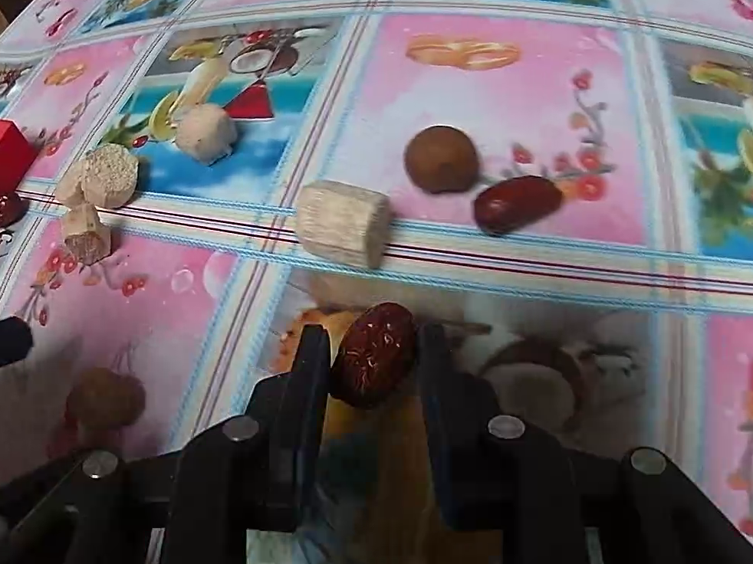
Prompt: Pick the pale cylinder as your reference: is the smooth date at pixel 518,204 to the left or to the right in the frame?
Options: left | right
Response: right

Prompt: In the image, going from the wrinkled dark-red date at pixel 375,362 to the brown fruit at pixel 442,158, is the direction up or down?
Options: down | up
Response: up

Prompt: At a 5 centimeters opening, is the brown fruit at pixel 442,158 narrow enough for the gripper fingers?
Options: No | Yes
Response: Yes

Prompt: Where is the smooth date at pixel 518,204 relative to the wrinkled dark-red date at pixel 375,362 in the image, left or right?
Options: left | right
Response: right

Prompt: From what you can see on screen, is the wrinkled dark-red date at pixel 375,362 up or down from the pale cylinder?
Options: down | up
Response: down

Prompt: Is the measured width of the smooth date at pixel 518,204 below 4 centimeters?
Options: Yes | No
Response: Yes

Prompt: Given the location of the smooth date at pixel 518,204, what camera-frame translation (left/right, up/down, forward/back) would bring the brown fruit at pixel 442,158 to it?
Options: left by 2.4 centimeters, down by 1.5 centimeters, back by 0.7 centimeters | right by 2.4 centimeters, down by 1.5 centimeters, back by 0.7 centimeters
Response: right by 2.4 centimeters, down by 1.5 centimeters, back by 0.7 centimeters

